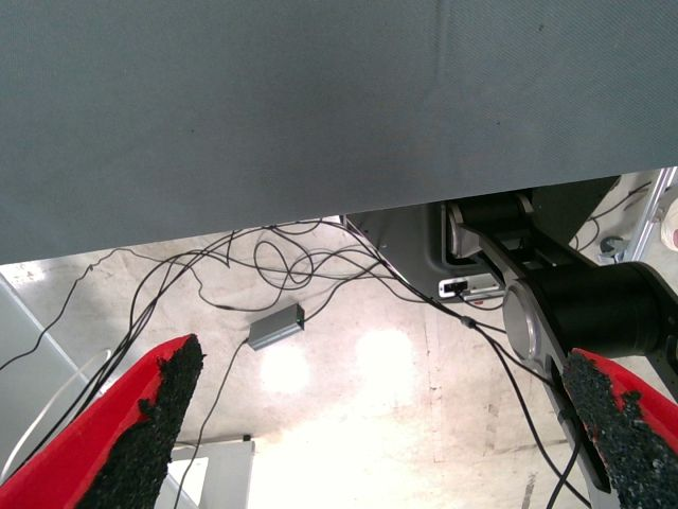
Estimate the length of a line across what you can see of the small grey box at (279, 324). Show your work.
Actual size: about 20.8 cm
Opposite edges: (249, 338), (303, 314)
Apparent size = sqrt((303 - 249)^2 + (338 - 314)^2) = 59 px
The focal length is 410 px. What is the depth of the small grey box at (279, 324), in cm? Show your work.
Distance from the camera = focal length * actual size / apparent size = 410 * 20.8 / 59 = 144.5 cm
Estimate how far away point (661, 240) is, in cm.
129.0
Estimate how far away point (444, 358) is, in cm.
165.3
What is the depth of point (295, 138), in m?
0.210
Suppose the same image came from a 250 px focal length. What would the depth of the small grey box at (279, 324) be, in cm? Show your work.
Distance from the camera = focal length * actual size / apparent size = 250 * 20.8 / 59 = 88.1 cm
